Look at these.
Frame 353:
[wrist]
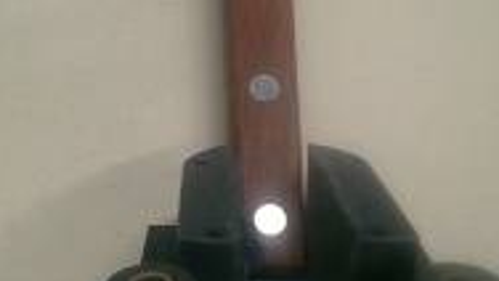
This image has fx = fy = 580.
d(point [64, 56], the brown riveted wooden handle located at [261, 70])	45 mm.
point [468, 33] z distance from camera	160 mm.
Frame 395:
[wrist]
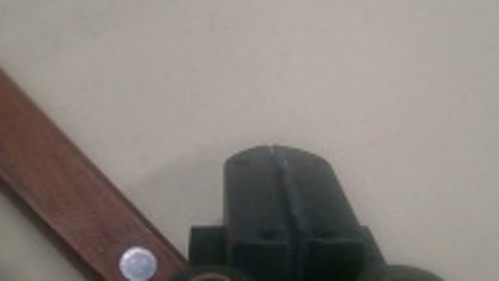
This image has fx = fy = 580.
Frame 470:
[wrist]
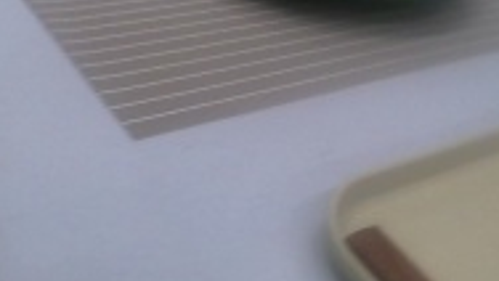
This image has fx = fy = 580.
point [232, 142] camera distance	253 mm.
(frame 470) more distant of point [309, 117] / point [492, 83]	Point [492, 83].
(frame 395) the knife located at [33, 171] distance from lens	100 mm.
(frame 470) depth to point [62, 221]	199 mm.
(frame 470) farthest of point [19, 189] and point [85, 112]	Point [85, 112].
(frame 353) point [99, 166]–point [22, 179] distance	15 mm.
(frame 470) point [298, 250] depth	207 mm.
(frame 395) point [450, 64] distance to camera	140 mm.
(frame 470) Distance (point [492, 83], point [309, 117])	126 mm.
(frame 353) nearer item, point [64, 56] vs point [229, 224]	Point [229, 224].
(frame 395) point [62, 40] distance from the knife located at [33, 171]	36 mm.
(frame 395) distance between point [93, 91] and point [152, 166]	21 mm.
